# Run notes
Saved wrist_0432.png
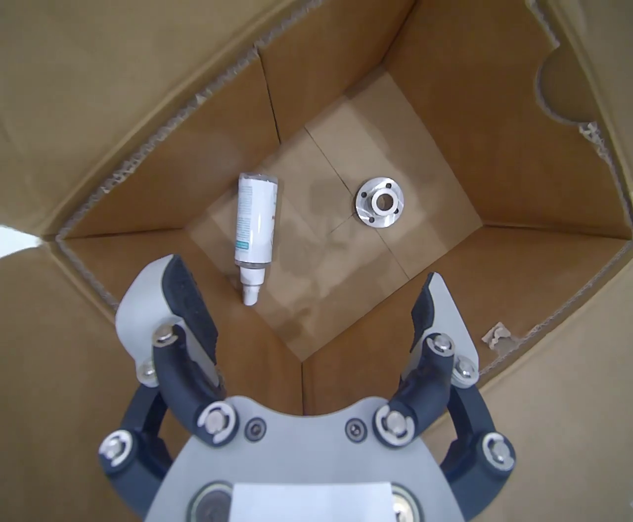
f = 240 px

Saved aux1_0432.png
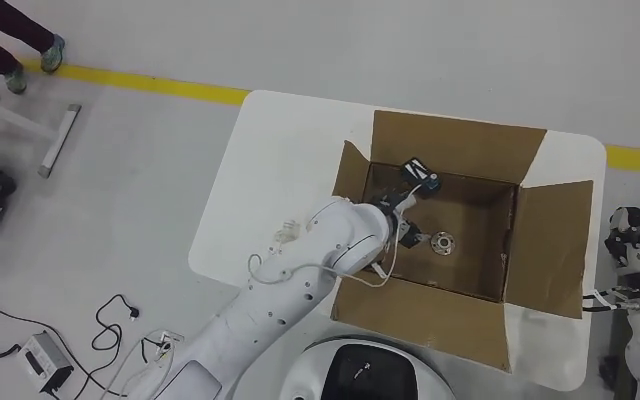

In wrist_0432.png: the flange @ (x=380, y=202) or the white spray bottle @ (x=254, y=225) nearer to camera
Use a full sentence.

Of the white spray bottle @ (x=254, y=225) and the flange @ (x=380, y=202), the one nearer the lens is the white spray bottle.

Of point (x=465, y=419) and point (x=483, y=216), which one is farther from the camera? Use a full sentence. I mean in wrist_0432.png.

Out of point (x=483, y=216) and point (x=465, y=419), the one further from the camera is point (x=483, y=216).

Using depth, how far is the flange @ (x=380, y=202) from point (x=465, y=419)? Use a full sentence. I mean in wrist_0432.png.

The direct distance between the flange @ (x=380, y=202) and point (x=465, y=419) works out to 9.3 inches.

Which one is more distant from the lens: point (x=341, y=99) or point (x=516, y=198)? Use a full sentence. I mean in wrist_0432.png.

Of point (x=341, y=99) and point (x=516, y=198), the one farther from the camera is point (x=341, y=99).

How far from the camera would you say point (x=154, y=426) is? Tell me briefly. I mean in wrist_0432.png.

Looking through the camera, point (x=154, y=426) is about 2.8 inches away.

